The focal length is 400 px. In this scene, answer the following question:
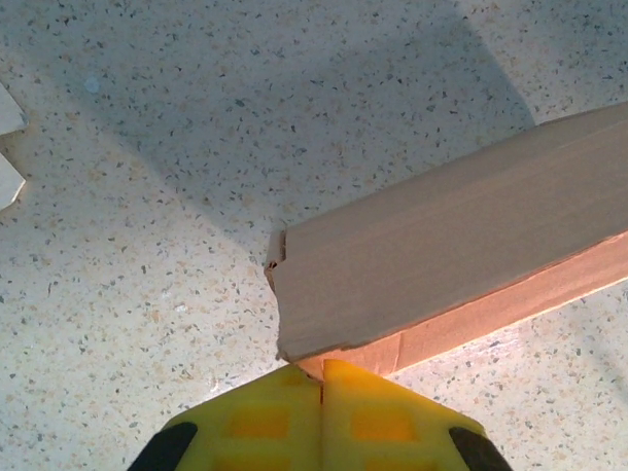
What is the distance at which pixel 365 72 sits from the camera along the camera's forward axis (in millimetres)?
203

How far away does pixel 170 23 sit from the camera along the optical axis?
0.197 m

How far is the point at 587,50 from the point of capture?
0.208m

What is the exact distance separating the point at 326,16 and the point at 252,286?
14.2 centimetres

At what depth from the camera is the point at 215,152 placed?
20.2cm

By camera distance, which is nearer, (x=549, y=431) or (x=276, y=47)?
(x=276, y=47)

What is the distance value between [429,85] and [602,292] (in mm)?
147

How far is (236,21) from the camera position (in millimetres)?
198

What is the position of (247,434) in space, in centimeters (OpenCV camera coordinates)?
(-1.2, 3.6, 7.2)

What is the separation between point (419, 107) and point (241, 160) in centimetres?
9.5

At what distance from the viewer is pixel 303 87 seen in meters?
0.202

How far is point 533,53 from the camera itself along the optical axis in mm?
207

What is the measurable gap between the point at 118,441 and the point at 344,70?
0.739 ft

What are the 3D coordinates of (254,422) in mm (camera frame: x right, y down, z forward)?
(-11, 33, 72)

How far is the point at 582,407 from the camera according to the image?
220 millimetres
